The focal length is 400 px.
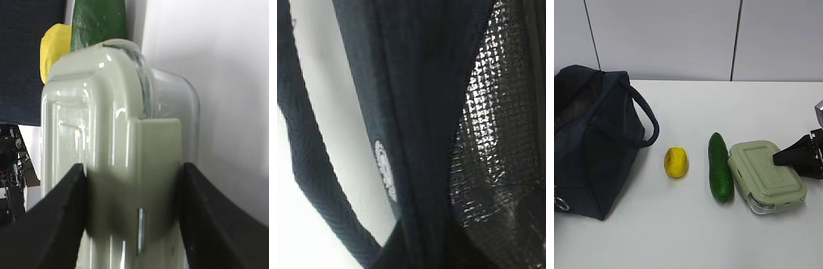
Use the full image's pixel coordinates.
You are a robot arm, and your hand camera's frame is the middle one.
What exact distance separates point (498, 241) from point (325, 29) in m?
0.153

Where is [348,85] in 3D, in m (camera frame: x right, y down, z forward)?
(-0.034, -0.026, 0.214)

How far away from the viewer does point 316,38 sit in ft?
0.682

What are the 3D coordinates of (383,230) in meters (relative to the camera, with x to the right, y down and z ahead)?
(-0.017, 0.057, 0.235)

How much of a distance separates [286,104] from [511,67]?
0.122 m

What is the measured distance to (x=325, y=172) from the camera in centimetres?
22.4

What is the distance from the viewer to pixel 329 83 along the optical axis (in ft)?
0.701

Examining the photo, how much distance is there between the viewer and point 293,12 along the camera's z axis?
0.204 metres

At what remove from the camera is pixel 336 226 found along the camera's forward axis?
0.757 ft

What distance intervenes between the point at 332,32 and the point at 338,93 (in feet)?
0.102

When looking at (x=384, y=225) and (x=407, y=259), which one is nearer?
(x=407, y=259)

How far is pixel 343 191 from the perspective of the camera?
0.745ft

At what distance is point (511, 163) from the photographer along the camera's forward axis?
0.229 m

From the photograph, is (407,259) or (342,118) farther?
(342,118)

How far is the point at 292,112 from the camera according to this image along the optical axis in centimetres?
21.5

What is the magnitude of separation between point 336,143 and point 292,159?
0.026 metres
